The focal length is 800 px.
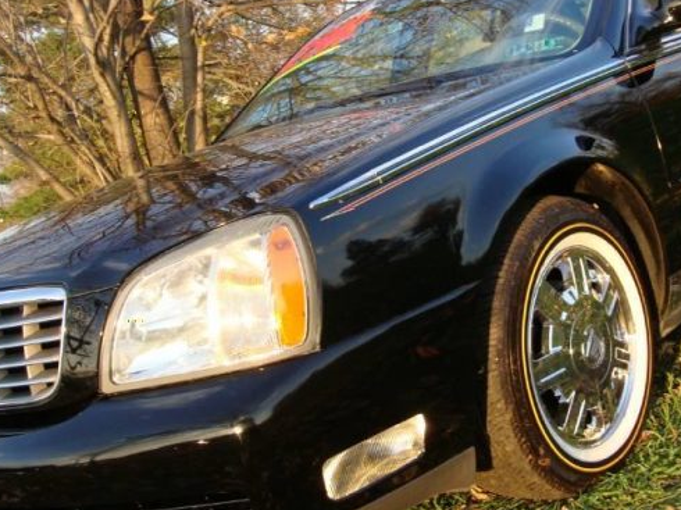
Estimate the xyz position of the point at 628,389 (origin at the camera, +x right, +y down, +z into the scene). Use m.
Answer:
(0.89, 0.42, 2.42)

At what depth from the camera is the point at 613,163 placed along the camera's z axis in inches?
94.9

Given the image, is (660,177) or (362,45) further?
(362,45)

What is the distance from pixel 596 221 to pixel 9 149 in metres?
4.17

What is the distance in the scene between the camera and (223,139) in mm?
3358

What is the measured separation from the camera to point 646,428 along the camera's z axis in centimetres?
257

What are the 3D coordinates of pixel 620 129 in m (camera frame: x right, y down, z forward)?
(0.88, -0.40, 2.47)

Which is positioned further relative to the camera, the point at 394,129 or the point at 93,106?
the point at 93,106

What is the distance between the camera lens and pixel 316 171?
6.52 ft

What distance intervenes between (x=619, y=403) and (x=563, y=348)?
34 cm

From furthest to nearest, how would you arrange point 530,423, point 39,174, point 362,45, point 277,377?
point 39,174, point 362,45, point 530,423, point 277,377

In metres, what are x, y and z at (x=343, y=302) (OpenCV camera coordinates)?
(0.01, 0.10, 1.78)

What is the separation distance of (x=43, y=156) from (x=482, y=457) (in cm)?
593

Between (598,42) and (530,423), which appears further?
(598,42)

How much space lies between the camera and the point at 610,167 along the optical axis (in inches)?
94.9

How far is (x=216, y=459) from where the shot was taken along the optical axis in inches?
66.1

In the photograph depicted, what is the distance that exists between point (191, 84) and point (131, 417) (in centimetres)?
468

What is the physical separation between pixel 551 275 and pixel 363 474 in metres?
0.88

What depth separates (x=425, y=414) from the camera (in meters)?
1.87

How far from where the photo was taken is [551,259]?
7.17 ft

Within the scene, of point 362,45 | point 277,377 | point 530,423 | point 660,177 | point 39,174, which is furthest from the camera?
point 39,174

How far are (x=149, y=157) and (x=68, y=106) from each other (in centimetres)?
77

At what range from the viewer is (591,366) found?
2324mm
